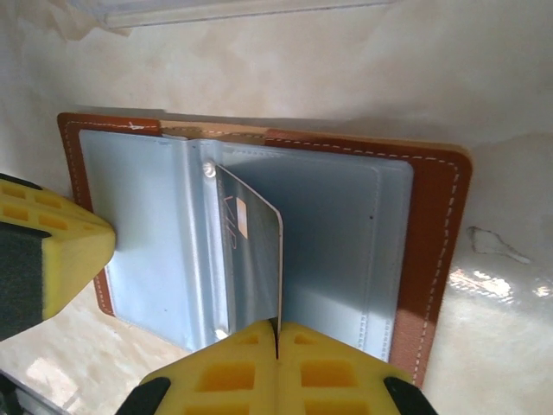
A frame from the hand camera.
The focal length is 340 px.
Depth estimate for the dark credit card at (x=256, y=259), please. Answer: 0.121 metres
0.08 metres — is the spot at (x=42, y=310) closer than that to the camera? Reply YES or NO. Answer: NO
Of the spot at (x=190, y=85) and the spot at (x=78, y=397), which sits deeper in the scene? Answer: the spot at (x=78, y=397)
